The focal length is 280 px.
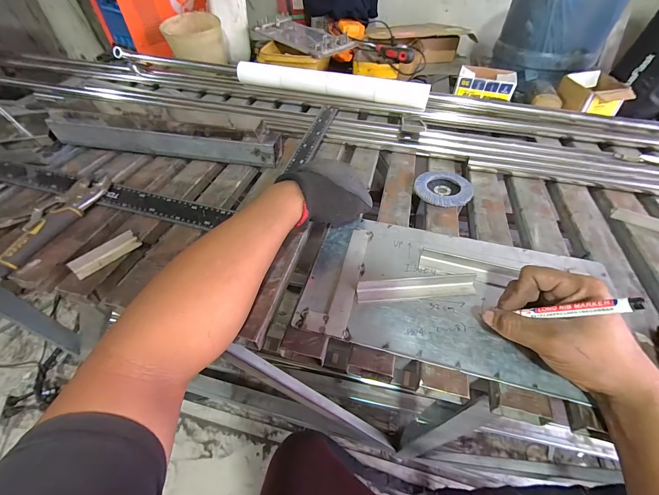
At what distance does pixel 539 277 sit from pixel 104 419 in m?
0.402

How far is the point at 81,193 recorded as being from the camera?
1.452ft

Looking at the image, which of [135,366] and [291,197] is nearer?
[135,366]

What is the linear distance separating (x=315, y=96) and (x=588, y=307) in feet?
2.239

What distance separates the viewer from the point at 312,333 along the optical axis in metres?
0.320

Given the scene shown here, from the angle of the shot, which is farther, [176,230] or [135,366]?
[176,230]

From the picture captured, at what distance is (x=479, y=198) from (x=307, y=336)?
0.378m

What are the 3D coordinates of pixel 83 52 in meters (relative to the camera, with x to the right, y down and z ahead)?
(-1.028, -0.813, 1.182)

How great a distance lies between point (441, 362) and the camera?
0.302 meters

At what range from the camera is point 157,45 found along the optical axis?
86.6cm

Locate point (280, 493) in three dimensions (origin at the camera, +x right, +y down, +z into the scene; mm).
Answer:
(-93, 467, 538)

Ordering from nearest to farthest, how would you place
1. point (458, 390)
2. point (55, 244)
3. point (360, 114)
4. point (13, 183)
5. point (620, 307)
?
point (620, 307) → point (458, 390) → point (55, 244) → point (13, 183) → point (360, 114)

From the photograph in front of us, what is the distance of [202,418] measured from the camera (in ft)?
3.281

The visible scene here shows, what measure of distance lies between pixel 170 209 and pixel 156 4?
2.675ft

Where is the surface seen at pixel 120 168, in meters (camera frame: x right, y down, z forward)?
(-0.389, -0.147, 0.526)

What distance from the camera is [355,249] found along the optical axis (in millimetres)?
402

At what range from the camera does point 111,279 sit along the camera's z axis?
37.7 cm

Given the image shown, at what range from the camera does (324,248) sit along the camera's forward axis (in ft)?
1.334

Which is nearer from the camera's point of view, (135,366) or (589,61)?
(135,366)

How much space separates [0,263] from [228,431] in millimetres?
887

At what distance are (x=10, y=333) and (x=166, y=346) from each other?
61.43 inches

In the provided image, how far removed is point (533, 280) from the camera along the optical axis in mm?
287

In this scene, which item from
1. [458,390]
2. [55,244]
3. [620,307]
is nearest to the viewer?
[620,307]
